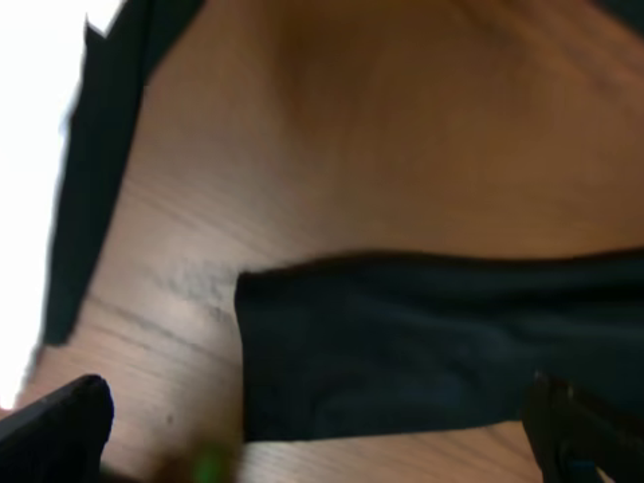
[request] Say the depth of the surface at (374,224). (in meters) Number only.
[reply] 0.284
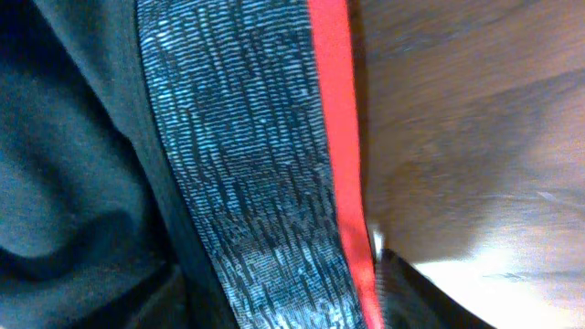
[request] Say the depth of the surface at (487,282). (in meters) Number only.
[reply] 0.088
